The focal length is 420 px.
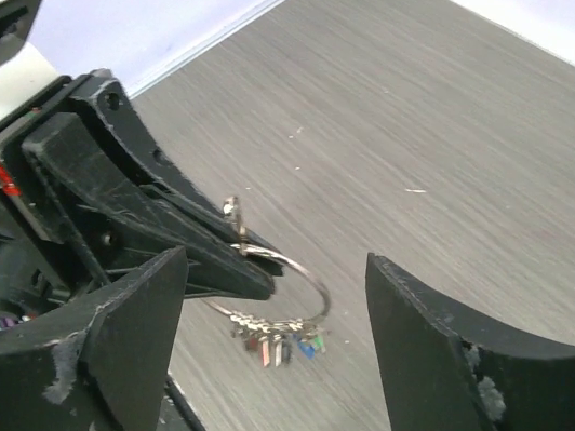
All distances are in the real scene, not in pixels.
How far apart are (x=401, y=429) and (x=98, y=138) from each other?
16.1cm

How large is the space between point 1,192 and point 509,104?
0.628 m

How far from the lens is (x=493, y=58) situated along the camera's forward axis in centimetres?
64.2

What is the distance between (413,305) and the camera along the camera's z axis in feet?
0.315

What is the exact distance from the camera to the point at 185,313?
49.9 cm

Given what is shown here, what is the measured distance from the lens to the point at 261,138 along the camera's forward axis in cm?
61.0

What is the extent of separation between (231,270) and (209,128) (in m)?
0.467

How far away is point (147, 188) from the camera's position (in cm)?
19.2

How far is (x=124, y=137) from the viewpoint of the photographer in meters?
0.183

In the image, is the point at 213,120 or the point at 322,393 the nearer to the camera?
the point at 322,393

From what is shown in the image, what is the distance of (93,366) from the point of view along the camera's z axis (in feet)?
0.252

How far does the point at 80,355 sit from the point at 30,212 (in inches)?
4.63

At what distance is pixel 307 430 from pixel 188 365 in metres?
0.146

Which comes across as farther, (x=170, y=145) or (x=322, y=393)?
(x=170, y=145)

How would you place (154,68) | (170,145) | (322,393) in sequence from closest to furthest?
1. (322,393)
2. (170,145)
3. (154,68)

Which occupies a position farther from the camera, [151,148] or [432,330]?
[151,148]

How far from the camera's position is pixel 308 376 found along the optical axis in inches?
17.88

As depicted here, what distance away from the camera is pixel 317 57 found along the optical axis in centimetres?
67.7

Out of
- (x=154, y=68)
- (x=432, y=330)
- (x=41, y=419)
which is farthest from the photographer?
(x=154, y=68)

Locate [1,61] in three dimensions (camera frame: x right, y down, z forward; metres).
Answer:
(-0.109, -0.059, 0.157)

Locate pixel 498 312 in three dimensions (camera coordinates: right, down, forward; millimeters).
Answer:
(232, 107, 466)

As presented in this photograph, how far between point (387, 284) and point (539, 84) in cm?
63.1

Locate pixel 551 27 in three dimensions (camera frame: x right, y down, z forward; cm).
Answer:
(40.2, -28.6, 64.0)
